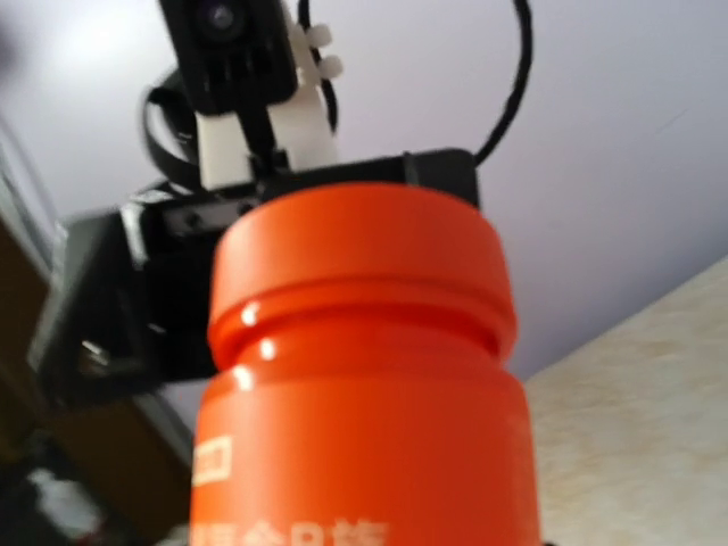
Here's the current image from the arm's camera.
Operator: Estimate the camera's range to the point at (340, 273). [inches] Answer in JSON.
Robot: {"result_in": 2.8}
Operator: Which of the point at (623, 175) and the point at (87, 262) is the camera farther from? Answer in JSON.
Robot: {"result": "point at (623, 175)"}
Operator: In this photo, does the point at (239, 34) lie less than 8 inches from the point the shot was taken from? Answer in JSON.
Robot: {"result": true}
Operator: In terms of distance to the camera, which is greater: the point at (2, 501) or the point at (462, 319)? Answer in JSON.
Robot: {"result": "point at (2, 501)"}
